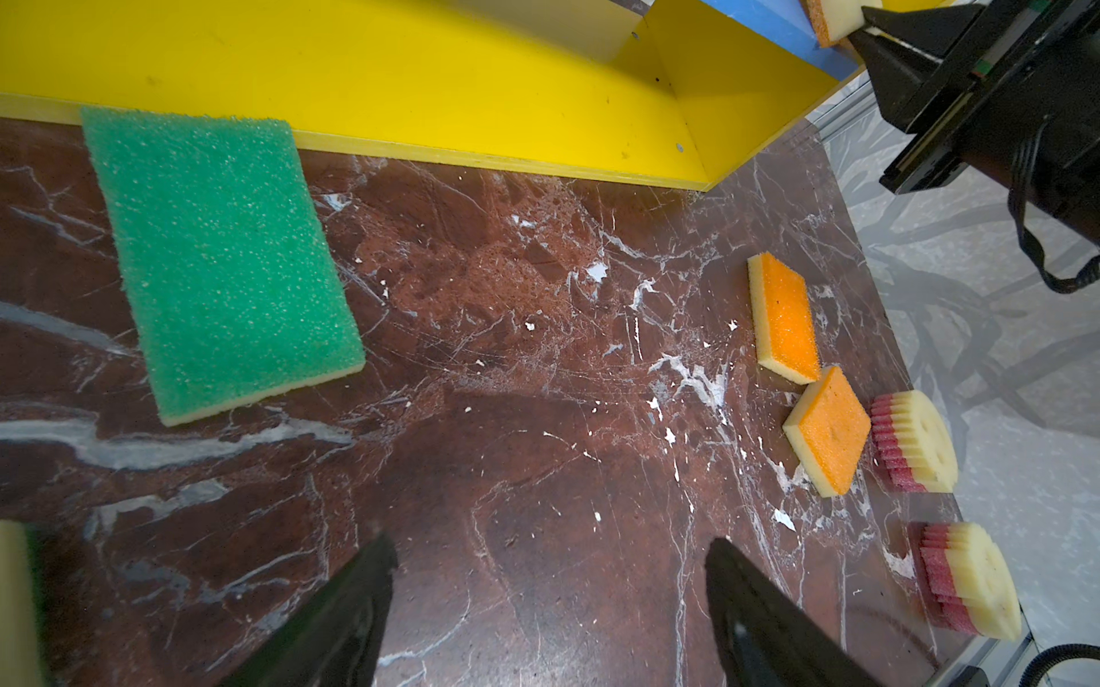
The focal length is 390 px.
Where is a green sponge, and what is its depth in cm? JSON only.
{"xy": [227, 262], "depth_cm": 15.5}
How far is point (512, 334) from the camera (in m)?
0.24
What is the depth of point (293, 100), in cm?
19.8
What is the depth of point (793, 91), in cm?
32.6
